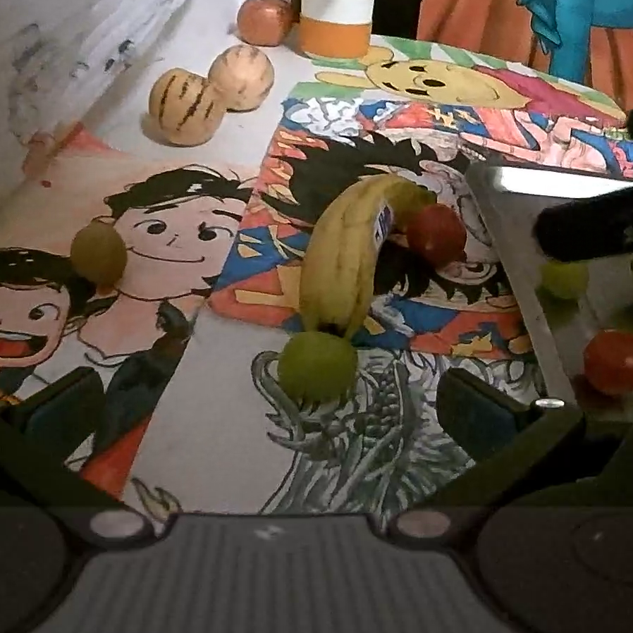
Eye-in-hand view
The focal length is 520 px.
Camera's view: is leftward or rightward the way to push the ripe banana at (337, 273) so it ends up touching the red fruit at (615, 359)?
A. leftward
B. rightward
B
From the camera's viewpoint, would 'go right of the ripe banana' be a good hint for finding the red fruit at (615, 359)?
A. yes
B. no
A
